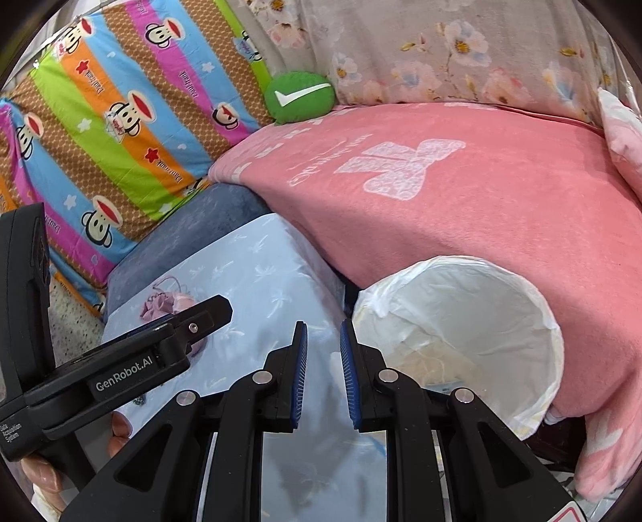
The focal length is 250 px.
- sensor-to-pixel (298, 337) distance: 10.9 centimeters
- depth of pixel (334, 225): 50.3 centimeters
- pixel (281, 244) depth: 47.6 centimeters
